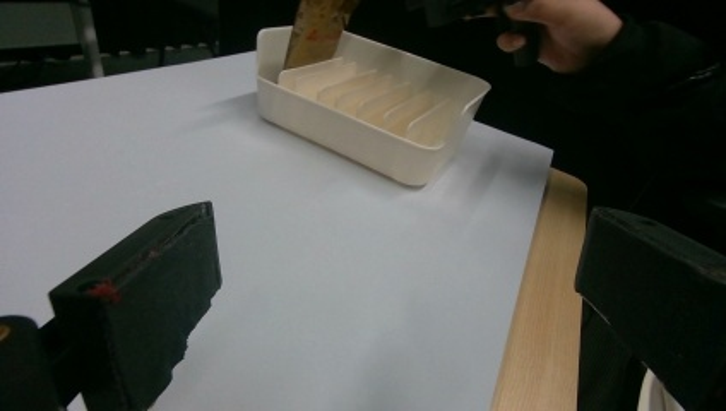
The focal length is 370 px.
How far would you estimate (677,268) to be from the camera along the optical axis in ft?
0.210

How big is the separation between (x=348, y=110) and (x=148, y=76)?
0.892 ft

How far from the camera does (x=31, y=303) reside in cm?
19.2

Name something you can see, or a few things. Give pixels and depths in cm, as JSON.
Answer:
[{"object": "cream ribbed tray", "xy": [360, 142], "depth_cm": 36.0}, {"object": "brown paper packet", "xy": [315, 29], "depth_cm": 38.6}]

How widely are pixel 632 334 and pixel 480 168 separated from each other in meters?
0.386

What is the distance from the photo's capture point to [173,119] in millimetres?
382

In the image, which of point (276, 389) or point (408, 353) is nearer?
point (276, 389)

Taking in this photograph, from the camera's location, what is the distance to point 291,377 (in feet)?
0.625

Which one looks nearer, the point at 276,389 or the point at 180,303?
the point at 180,303

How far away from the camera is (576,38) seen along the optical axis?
343 millimetres

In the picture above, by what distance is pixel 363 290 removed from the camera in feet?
0.820

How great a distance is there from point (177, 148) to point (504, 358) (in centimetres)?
32.1

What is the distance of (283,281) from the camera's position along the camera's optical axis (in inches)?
9.47

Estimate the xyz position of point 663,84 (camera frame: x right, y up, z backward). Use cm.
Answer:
(27.8, 11.1, -33.8)

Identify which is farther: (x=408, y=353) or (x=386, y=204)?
(x=386, y=204)

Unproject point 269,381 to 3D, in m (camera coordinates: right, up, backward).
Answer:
(-0.046, -0.089, -0.186)

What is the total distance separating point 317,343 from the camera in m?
0.210

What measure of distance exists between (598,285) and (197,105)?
1.417 ft
